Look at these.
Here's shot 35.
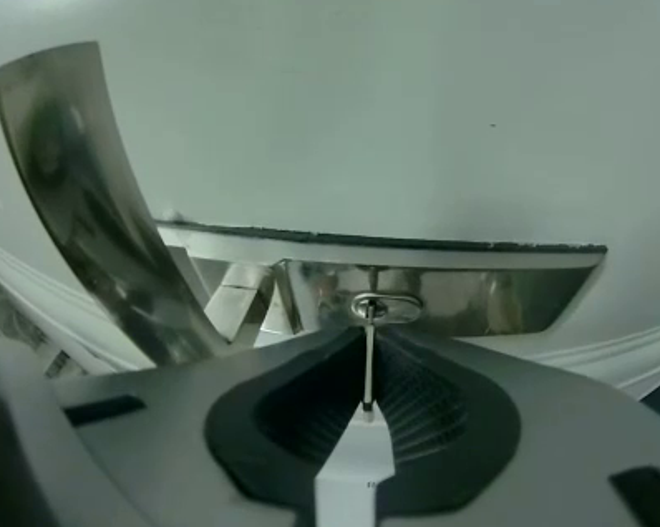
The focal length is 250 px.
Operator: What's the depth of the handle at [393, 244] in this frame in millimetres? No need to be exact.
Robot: 118 mm.
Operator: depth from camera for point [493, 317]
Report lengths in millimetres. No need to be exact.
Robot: 135 mm.
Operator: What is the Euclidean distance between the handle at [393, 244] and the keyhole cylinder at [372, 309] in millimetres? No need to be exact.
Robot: 46 mm.
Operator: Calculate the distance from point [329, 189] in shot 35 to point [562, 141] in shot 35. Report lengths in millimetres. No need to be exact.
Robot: 106 mm.
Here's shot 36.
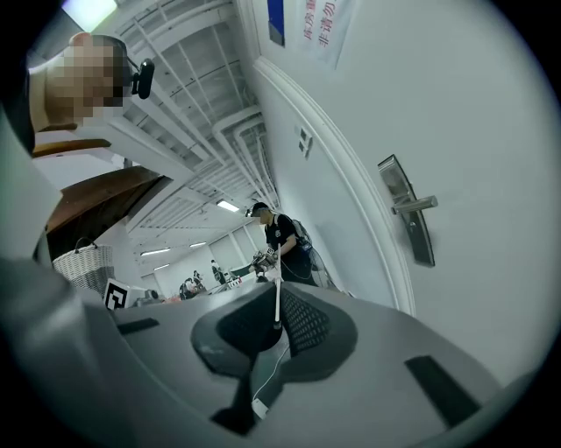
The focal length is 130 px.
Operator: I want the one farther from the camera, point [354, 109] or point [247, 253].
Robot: Point [247, 253].
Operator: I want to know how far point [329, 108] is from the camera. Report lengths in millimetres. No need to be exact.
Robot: 382 mm.
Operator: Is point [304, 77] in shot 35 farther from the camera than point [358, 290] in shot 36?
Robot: No.
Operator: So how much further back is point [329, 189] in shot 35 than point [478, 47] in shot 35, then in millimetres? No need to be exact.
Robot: 52 mm.
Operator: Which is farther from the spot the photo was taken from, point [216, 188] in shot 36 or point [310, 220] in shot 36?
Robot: Point [216, 188] in shot 36.
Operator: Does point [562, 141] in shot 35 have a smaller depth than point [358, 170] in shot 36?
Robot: Yes.
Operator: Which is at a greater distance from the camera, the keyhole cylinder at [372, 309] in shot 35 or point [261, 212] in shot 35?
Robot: The keyhole cylinder at [372, 309] in shot 35.
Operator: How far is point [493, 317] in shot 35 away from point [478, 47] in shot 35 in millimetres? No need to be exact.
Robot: 144 mm.
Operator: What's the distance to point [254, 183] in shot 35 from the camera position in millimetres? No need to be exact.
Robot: 111 mm.
